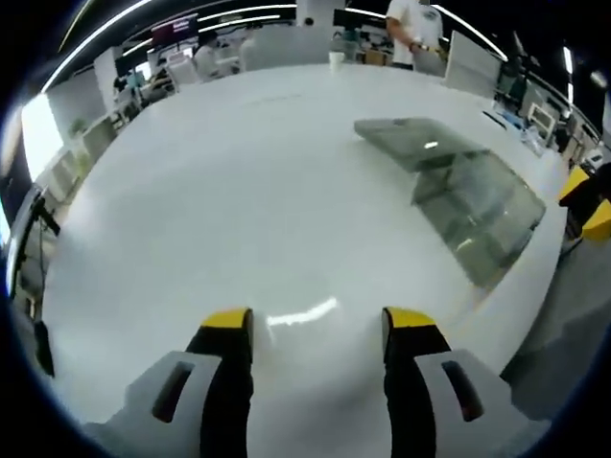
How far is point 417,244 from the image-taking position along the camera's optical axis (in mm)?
157

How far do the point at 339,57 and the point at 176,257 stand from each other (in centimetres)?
94.1

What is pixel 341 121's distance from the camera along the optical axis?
0.303 meters

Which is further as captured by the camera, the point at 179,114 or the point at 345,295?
the point at 179,114

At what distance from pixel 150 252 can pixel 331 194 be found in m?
0.198

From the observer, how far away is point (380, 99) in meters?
0.391

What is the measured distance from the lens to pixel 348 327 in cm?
12.4

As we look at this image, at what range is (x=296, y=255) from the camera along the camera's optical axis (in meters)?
0.159

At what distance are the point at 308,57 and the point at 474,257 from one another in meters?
1.299

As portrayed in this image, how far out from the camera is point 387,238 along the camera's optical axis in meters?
0.164

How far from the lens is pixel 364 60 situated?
2.825m

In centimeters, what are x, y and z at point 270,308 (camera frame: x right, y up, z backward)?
(-2.5, -5.6, -13.5)

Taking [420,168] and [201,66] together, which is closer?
[420,168]

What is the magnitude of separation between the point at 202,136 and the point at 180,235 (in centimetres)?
22.1

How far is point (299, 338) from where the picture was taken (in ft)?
0.397

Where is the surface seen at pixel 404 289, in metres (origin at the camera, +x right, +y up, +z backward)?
(0.073, -0.046, -0.136)

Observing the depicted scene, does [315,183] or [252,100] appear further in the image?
[252,100]

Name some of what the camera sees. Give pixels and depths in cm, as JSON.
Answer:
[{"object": "table", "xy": [239, 191], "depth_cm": 20.8}]
